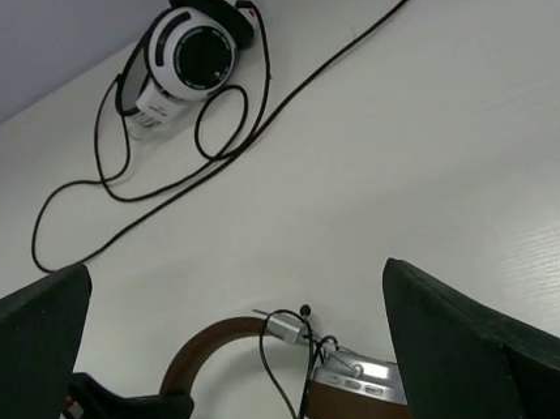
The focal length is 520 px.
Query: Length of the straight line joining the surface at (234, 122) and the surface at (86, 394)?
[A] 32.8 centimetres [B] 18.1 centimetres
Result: [A] 32.8 centimetres
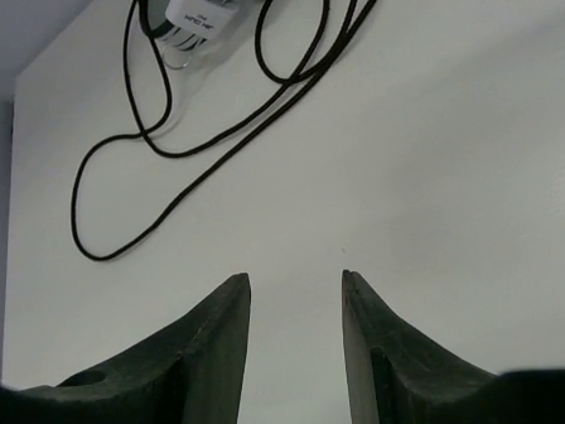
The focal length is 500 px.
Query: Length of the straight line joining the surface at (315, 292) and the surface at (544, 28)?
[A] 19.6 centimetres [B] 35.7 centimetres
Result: [A] 19.6 centimetres
